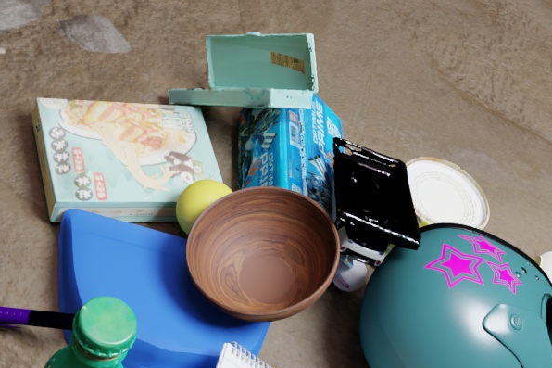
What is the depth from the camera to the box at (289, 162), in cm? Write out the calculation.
Edges: (317, 95), (317, 203)
True span across the line of sight ~ 12.6 cm
Apparent span = 203 - 95 = 108 px
Focal length ~ 850 px
Distance from the camera = focal length * true span / apparent span = 850 * 12.6 / 108 = 99.2 cm
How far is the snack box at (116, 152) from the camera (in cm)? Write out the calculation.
Edges: (38, 159), (217, 160)
True span across the line of sight ~ 19.8 cm
Apparent span = sqrt((217 - 38)**2 + (160 - 159)**2) = 179 px
Distance from the camera = focal length * true span / apparent span = 850 * 19.8 / 179 = 94.0 cm
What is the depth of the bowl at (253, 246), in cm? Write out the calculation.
Edges: (185, 252), (339, 252)
True span across the line of sight ~ 15.2 cm
Apparent span = 339 - 185 = 154 px
Distance from the camera = focal length * true span / apparent span = 850 * 15.2 / 154 = 83.9 cm
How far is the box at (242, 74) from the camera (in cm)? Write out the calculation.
Edges: (168, 90), (317, 92)
True span across the line of sight ~ 17.2 cm
Apparent span = sqrt((317 - 168)**2 + (92 - 90)**2) = 149 px
Distance from the camera = focal length * true span / apparent span = 850 * 17.2 / 149 = 98.1 cm
